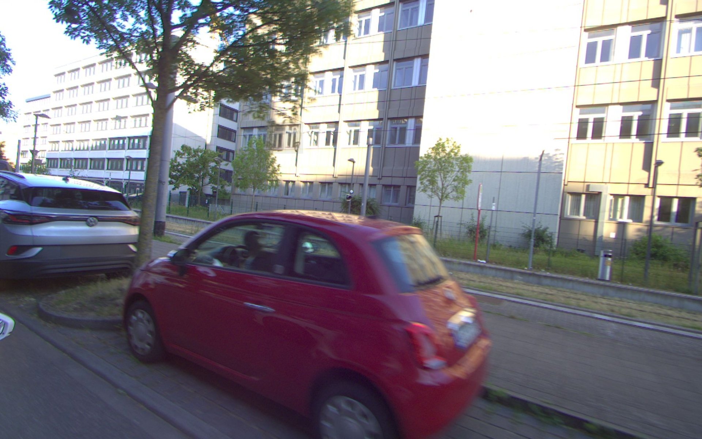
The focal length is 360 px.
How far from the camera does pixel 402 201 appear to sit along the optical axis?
28614 mm

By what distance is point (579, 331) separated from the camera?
5.54 meters

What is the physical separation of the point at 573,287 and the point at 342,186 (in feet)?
72.1

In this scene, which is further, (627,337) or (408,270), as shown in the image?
(627,337)

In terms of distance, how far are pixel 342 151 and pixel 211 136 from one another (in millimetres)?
31903

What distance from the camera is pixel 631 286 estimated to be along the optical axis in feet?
43.3

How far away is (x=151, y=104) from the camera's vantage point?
15.9ft

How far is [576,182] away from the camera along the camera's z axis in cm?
2258

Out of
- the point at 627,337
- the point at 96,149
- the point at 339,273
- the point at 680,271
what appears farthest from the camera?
the point at 96,149

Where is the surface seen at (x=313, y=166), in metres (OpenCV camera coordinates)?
(-3.67, -5.60, 33.49)

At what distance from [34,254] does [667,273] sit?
2035cm

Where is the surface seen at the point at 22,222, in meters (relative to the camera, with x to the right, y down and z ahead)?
(-4.19, -0.08, 4.58)

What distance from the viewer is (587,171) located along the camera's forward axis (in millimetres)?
22346

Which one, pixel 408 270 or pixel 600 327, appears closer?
pixel 408 270

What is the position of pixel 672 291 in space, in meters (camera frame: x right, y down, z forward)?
(11.47, 2.16, 12.93)

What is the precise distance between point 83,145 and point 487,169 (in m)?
70.5

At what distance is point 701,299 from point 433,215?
14.5m

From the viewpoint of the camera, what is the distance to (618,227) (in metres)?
21.4

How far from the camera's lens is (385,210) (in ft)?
96.4

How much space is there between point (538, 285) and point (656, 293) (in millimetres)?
3450

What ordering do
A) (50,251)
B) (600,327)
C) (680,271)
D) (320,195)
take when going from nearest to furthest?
1. (50,251)
2. (600,327)
3. (680,271)
4. (320,195)

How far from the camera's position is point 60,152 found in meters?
68.2

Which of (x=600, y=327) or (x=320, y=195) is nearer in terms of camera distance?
(x=600, y=327)
